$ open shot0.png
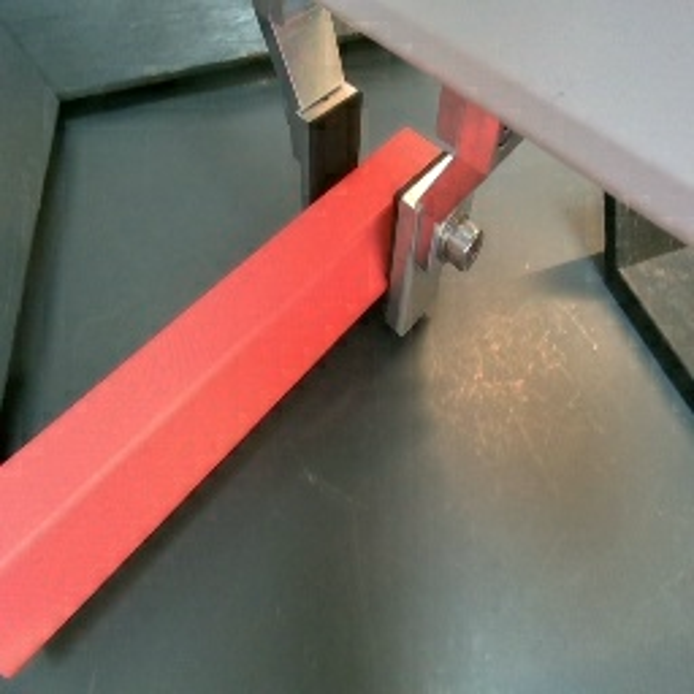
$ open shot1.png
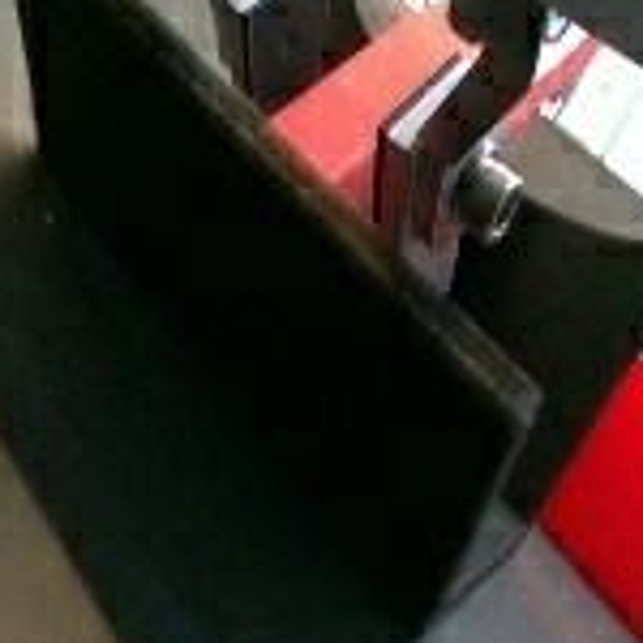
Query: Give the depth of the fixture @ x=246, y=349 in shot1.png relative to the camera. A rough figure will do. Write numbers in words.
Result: One hundred twelve millimetres
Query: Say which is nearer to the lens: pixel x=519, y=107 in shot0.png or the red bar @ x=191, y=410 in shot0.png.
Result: Pixel x=519, y=107 in shot0.png
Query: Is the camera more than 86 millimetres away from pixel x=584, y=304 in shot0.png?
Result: Yes
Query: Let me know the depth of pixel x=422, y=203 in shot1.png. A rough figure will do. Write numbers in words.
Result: One hundred seventeen millimetres
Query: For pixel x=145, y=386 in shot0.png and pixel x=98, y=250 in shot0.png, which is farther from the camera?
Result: Pixel x=98, y=250 in shot0.png
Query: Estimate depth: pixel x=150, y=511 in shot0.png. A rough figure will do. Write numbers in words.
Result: One hundred seven millimetres
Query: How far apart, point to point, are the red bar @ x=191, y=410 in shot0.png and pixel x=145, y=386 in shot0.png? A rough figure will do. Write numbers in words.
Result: Twelve millimetres
